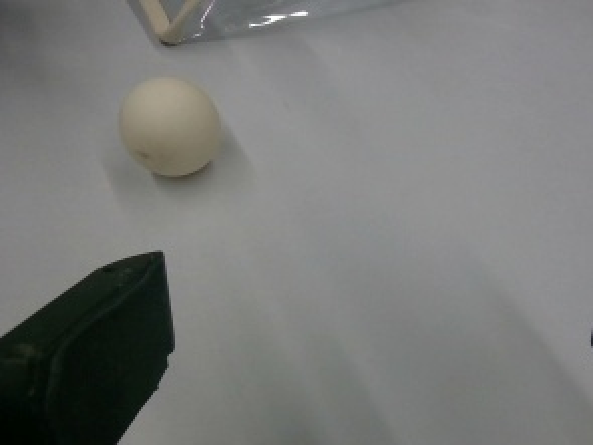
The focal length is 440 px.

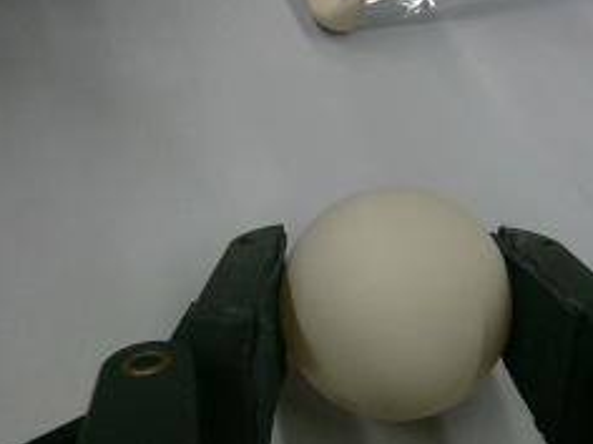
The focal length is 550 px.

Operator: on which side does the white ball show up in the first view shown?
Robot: left
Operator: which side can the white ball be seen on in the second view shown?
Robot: right
